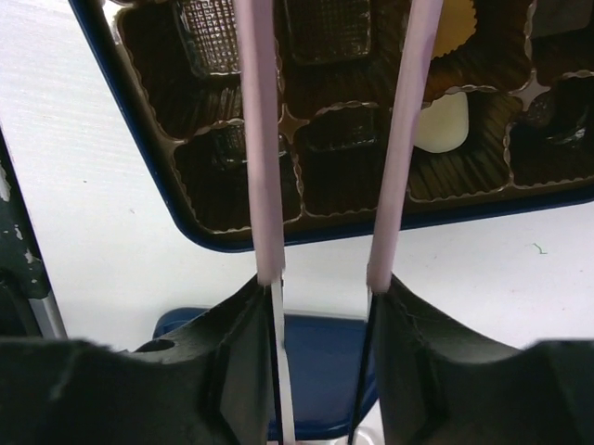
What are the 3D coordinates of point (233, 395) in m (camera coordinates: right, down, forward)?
(-0.011, 0.030, 0.071)

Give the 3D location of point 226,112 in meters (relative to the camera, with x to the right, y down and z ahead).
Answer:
(-0.025, -0.040, 0.150)

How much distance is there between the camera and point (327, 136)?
186mm

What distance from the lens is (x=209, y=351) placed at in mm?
68

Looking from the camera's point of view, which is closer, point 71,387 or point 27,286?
point 71,387

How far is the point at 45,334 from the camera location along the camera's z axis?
11.36 inches

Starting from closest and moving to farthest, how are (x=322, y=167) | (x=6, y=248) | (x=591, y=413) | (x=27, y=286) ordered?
1. (x=591, y=413)
2. (x=322, y=167)
3. (x=6, y=248)
4. (x=27, y=286)

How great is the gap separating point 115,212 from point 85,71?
0.077 metres

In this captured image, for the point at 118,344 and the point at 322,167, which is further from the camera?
the point at 118,344

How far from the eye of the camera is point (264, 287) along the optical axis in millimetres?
115

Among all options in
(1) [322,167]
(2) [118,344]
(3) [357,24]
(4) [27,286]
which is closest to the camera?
(3) [357,24]

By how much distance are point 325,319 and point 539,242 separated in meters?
0.156

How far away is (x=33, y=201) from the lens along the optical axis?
0.714 feet

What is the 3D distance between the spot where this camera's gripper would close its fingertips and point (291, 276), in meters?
0.116

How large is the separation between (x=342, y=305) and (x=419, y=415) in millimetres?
224

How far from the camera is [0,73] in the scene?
0.176 meters

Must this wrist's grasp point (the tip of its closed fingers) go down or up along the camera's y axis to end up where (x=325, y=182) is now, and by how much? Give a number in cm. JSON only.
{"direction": "up", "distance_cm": 3.5}

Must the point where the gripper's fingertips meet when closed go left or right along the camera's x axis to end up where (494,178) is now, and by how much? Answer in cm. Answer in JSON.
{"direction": "right", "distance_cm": 7.1}

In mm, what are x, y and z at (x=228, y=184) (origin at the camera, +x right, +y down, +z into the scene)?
(-29, -16, 174)

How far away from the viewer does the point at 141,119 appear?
134 millimetres

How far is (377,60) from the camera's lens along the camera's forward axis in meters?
0.158

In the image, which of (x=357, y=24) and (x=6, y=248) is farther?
(x=6, y=248)

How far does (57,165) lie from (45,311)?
0.118 meters

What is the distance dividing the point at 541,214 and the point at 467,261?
5.4 cm

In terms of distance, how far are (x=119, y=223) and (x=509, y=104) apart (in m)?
0.201

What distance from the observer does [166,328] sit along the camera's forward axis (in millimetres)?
282

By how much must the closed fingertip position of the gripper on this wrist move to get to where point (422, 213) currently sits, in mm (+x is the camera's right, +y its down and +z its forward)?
(40, -21, 7)
